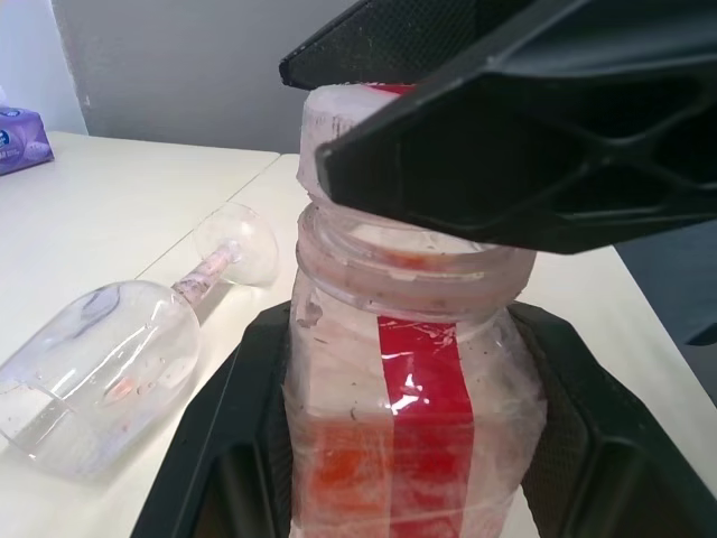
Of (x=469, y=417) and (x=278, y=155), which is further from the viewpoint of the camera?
(x=278, y=155)

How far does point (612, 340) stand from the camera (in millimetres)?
299

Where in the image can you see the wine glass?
[106, 359]

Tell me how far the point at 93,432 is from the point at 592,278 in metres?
0.362

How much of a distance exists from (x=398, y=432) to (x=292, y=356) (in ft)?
0.065

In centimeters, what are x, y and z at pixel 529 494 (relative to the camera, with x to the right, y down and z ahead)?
(2.7, 3.6, 7.0)

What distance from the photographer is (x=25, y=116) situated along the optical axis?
55.1 cm

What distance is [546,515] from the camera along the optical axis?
2.56 inches

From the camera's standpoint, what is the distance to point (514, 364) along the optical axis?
0.068 meters

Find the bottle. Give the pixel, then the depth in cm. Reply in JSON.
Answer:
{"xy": [409, 371], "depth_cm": 6.3}

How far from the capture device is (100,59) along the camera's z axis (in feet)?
2.387

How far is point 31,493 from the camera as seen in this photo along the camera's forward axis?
0.195 metres

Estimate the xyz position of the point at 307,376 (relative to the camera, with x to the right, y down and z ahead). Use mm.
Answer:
(-7, 15, 64)

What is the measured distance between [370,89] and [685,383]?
29.4 cm

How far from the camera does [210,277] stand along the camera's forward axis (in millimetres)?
296

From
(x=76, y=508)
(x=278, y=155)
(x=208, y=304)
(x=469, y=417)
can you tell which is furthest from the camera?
(x=278, y=155)

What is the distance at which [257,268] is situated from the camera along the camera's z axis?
0.341m

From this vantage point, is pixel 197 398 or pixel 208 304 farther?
pixel 208 304

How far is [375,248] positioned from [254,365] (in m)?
0.026
